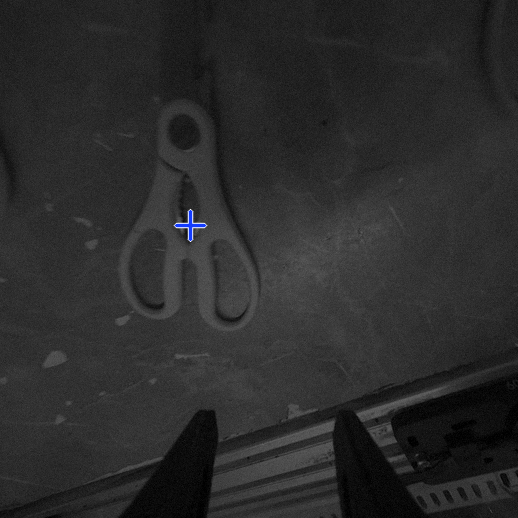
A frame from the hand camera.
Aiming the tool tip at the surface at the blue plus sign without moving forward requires 5 cm to the left and 3 cm up.
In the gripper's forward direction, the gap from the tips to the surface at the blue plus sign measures 10 cm.
